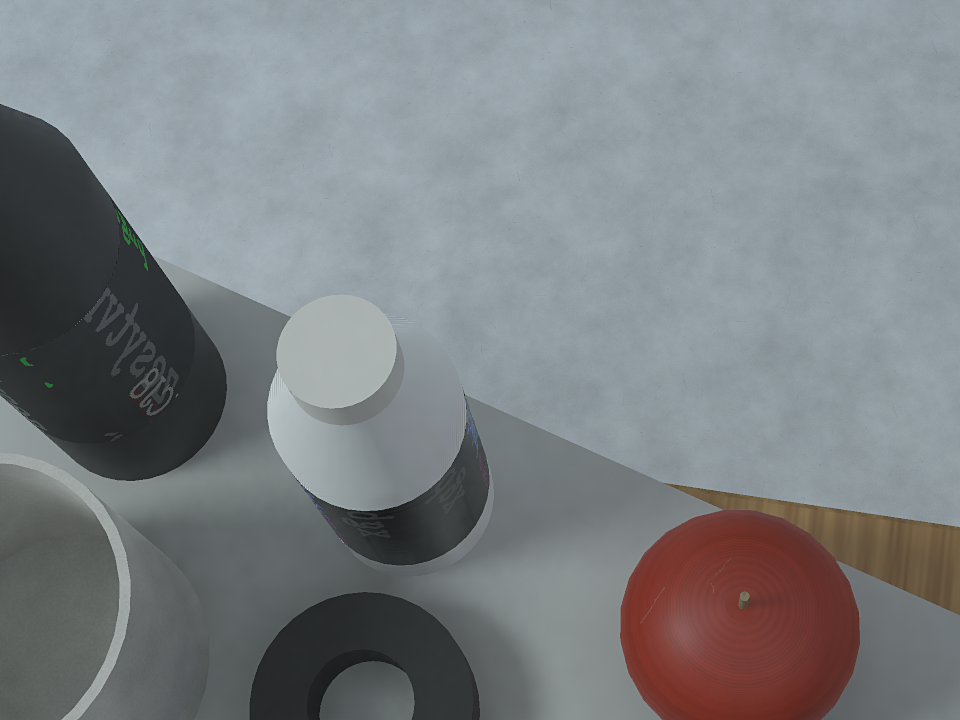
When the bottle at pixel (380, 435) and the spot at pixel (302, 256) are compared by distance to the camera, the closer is the bottle at pixel (380, 435).
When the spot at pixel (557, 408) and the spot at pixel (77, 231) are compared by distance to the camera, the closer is the spot at pixel (77, 231).
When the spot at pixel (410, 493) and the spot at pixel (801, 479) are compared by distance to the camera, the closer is the spot at pixel (410, 493).
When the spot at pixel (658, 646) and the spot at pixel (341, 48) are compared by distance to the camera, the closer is the spot at pixel (658, 646).
